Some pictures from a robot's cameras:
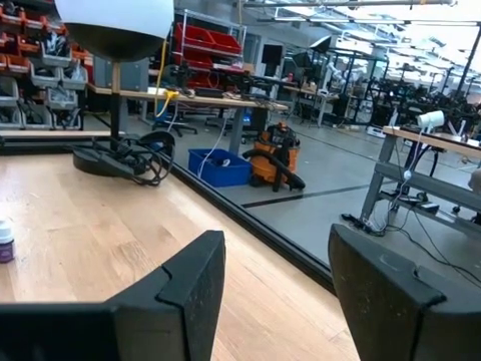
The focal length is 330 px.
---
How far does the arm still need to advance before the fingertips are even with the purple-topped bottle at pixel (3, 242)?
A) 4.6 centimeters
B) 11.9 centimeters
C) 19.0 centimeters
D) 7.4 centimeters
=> C) 19.0 centimeters
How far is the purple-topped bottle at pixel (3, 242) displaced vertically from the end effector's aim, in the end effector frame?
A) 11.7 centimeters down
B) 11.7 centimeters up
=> A) 11.7 centimeters down
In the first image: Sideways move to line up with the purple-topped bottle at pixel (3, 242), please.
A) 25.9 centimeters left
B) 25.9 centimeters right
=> A) 25.9 centimeters left
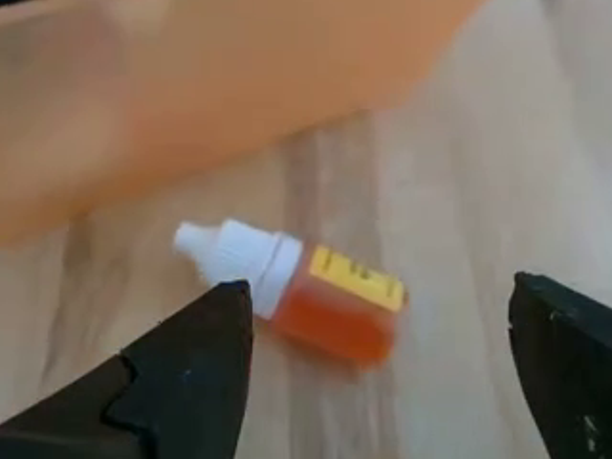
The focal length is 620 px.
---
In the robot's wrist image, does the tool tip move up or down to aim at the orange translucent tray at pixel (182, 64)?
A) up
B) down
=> A) up
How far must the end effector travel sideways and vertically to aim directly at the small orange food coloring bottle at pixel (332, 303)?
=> 0.8 centimeters left, then 0.9 centimeters down
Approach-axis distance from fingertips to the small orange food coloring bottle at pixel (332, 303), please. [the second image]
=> 1.1 centimeters
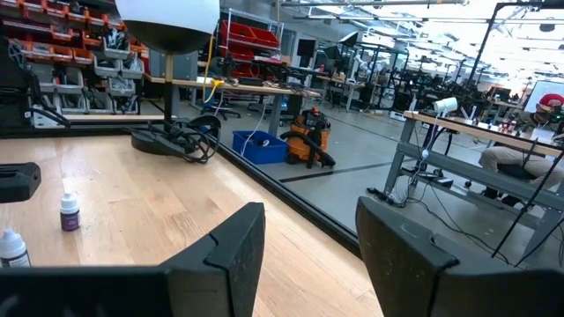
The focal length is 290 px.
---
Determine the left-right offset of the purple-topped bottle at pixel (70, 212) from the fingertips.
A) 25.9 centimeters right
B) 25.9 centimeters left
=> B) 25.9 centimeters left
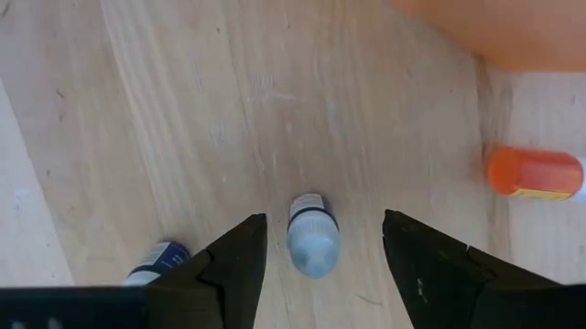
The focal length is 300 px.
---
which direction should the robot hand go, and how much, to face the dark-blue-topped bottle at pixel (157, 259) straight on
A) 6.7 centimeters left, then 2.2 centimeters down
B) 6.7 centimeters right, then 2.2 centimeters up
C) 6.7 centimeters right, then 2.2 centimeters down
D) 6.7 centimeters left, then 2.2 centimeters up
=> A) 6.7 centimeters left, then 2.2 centimeters down
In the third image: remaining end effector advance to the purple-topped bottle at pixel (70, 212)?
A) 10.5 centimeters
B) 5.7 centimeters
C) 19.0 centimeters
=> C) 19.0 centimeters
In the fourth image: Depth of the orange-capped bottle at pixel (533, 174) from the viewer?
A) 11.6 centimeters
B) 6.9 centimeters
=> A) 11.6 centimeters
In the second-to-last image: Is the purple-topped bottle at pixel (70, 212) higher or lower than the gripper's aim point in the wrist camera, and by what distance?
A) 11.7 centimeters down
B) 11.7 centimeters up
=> A) 11.7 centimeters down
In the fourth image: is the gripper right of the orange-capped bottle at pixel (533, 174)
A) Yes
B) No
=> B) No
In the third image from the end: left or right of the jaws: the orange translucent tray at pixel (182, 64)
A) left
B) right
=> A) left
